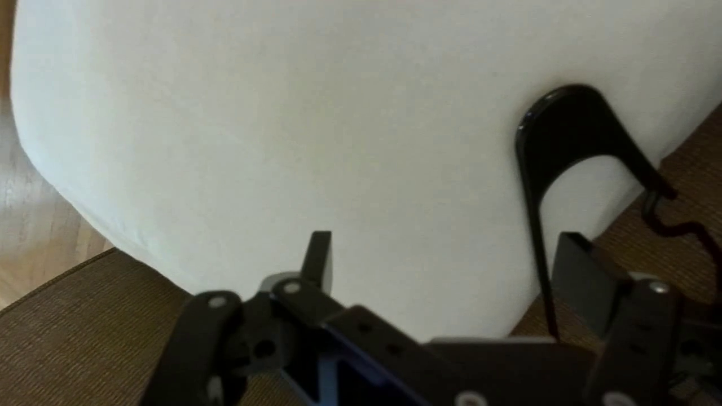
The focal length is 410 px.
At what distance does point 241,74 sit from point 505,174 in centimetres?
14.0

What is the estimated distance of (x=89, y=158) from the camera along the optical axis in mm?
288

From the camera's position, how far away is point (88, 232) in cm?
115.6

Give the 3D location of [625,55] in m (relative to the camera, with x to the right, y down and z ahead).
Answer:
(0.111, -0.063, 0.176)

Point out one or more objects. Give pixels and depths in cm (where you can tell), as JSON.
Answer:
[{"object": "hanger", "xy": [570, 127]}, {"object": "white pillow", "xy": [339, 141], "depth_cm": 21.0}]

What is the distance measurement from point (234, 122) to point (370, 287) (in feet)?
0.40

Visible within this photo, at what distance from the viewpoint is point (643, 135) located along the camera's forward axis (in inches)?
7.64

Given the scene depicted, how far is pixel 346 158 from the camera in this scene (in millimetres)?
212

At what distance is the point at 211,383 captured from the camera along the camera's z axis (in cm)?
8.2

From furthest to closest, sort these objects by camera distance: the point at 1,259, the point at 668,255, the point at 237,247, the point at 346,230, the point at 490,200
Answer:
1. the point at 1,259
2. the point at 668,255
3. the point at 237,247
4. the point at 346,230
5. the point at 490,200

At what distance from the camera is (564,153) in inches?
7.56

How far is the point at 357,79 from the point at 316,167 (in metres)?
0.05

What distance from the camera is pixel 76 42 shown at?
0.814ft

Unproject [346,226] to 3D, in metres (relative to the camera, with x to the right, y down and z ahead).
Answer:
(-0.010, 0.012, 0.231)

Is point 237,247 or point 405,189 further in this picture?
point 237,247

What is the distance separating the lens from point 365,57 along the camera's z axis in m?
0.19

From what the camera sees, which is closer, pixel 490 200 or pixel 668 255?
pixel 490 200

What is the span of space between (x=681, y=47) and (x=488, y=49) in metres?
0.08
